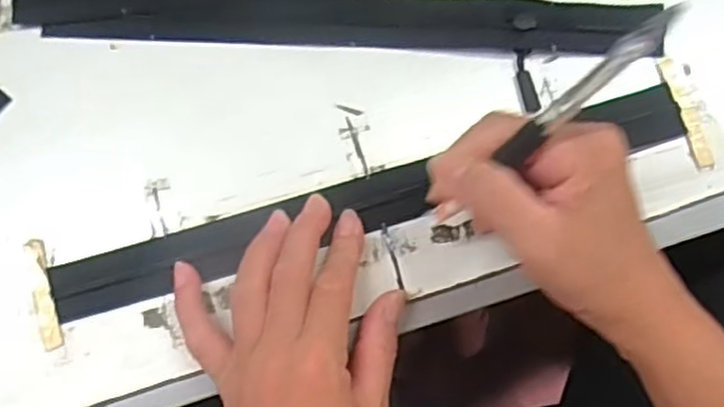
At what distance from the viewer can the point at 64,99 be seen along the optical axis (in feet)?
1.266

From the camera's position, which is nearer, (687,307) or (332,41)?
(687,307)

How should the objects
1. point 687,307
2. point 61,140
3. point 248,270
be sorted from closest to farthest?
point 687,307
point 248,270
point 61,140

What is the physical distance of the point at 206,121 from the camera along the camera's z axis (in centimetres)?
38.7

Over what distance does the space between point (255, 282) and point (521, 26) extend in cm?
20.7

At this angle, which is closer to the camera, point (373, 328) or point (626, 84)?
point (373, 328)

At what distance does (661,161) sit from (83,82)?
1.084 feet

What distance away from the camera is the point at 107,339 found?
362 millimetres

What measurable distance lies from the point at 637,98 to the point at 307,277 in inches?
8.62

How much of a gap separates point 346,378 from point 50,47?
0.249 m

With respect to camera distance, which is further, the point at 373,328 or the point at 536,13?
the point at 536,13

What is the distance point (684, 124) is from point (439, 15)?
150mm

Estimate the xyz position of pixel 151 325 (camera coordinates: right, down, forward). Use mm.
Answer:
(-111, 65, 364)

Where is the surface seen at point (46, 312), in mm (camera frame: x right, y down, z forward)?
(-166, 57, 361)

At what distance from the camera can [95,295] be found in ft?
1.210

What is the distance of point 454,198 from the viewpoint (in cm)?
31.1

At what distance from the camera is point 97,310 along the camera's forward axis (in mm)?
367

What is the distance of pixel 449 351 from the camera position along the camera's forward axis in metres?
0.846

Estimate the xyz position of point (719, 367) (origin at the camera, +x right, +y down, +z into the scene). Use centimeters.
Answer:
(15.5, 7.1, 30.8)

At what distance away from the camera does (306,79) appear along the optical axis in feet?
1.295

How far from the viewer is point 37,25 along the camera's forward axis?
15.47 inches

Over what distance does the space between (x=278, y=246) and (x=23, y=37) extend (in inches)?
7.64

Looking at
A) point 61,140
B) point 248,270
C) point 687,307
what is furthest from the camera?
point 61,140
